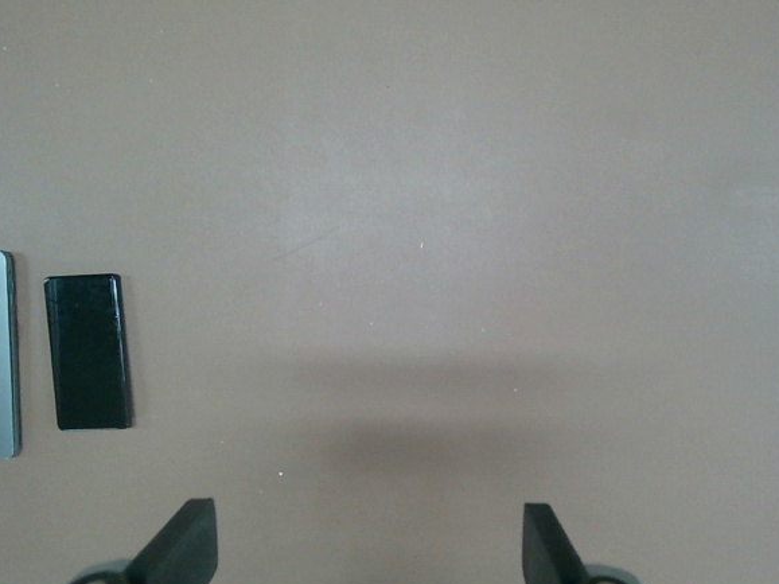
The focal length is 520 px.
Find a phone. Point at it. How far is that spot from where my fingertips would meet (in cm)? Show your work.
Where the fingertips would meet: at (375, 514), depth ≈ 16.4 cm
Phone: at (85, 303), depth ≈ 51.5 cm
Forward = object depth - fingertip depth = 51.5 - 16.4 = 35.1 cm
Right of the fingertips ≈ -31.2 cm
Down from the fingertips ≈ -8.1 cm
Distance = √(forward² + right² + down²) = √(35.1² + (-31.2)² + (-8.1)²) = 47.7 cm
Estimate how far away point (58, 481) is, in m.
0.537
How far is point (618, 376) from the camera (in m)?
0.537
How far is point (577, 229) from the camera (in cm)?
52.2
